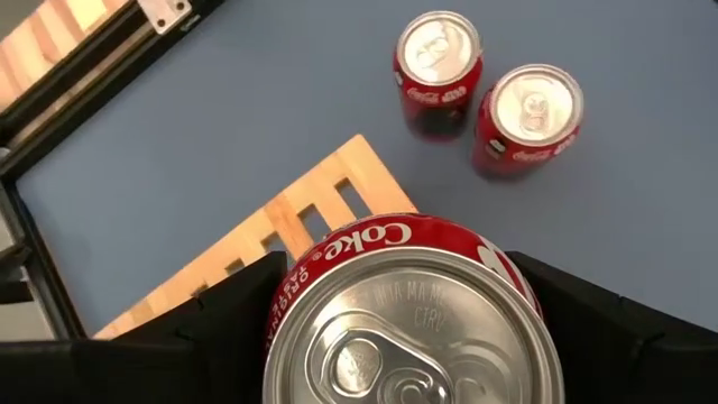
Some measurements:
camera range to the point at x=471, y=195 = 34.7 cm.
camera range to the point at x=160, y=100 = 43.9 cm.
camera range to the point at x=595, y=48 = 33.3 cm.
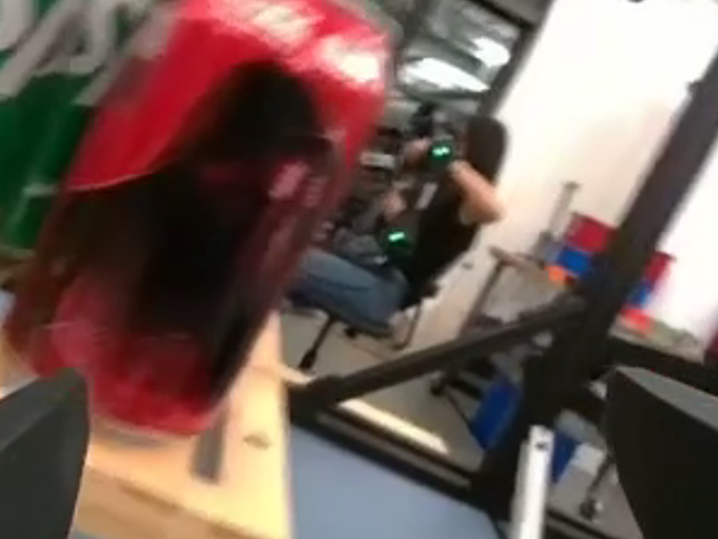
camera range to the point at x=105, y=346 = 18.4 cm.
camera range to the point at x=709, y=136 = 77.8 cm.
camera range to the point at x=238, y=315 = 19.4 cm.
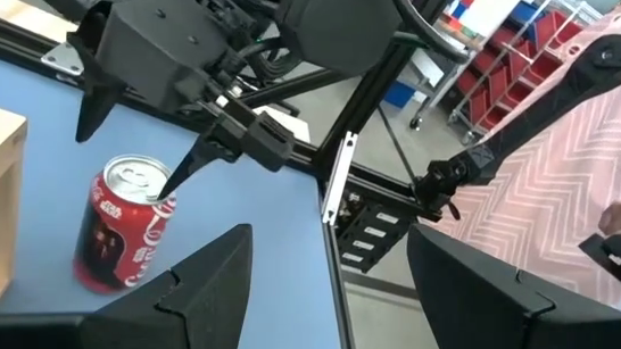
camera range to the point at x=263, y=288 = 41.9 cm.
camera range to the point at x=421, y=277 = 9.7 cm.
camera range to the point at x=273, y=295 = 42.0 cm.
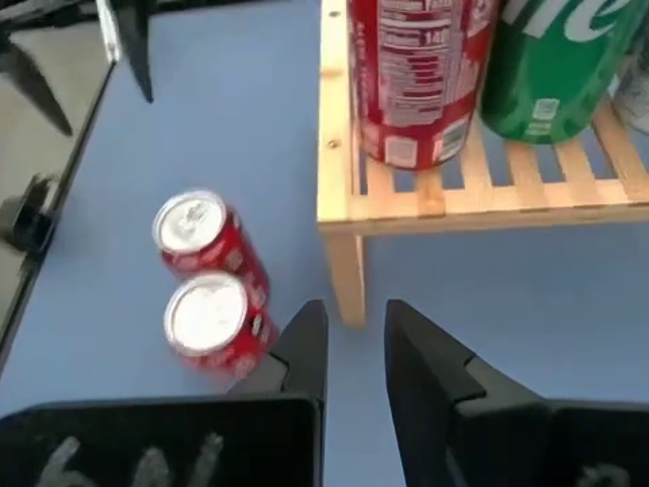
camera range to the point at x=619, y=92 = 25.0 cm.
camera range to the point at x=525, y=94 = 22.2 cm.
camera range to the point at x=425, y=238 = 42.1 cm.
